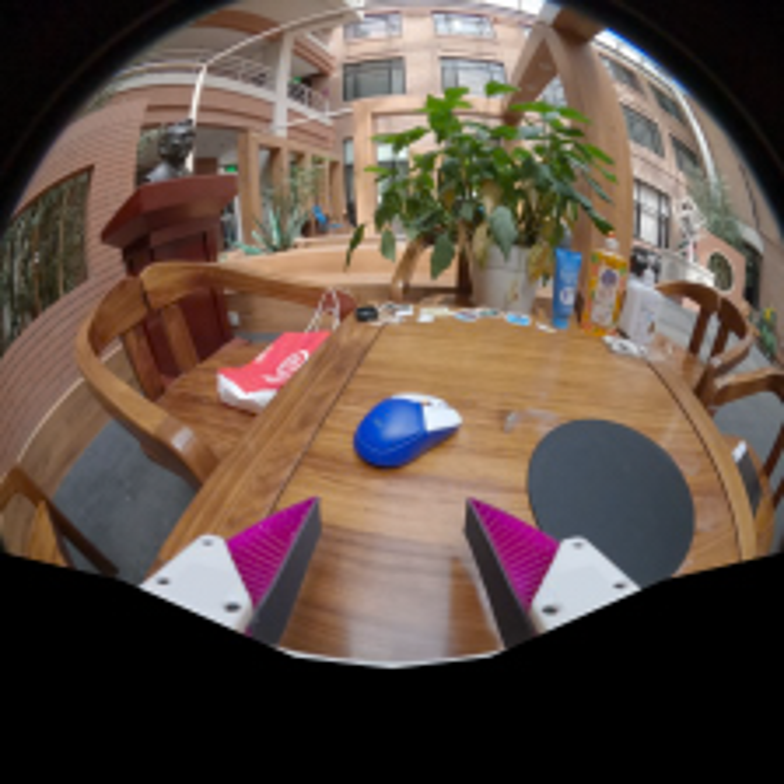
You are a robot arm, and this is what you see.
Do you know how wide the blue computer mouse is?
5.7 centimeters
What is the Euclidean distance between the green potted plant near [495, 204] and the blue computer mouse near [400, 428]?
85.7 centimeters
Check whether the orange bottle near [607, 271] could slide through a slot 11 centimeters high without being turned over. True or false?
False
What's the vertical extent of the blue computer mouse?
4.0 centimeters
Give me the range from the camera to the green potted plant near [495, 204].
77.9 centimeters
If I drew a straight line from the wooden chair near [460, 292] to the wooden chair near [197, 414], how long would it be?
115.8 centimeters
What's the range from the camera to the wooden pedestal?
92.1 centimeters
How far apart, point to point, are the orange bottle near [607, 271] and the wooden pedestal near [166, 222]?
160.9 centimeters
